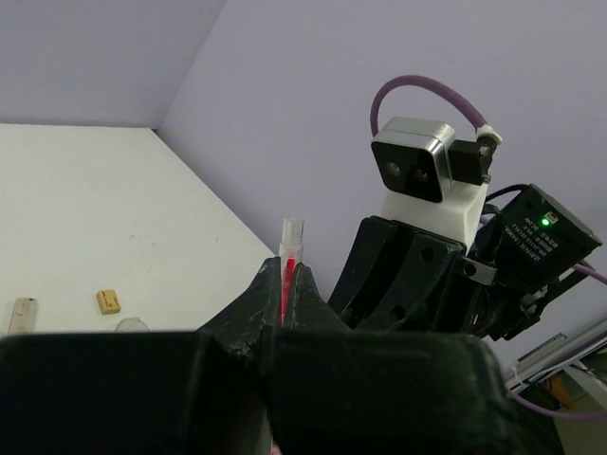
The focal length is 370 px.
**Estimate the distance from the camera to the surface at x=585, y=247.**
approximately 21.9cm

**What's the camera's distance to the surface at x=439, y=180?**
approximately 19.6cm

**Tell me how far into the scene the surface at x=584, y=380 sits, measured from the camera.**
approximately 72.4cm

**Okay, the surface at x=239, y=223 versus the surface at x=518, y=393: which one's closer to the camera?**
the surface at x=518, y=393

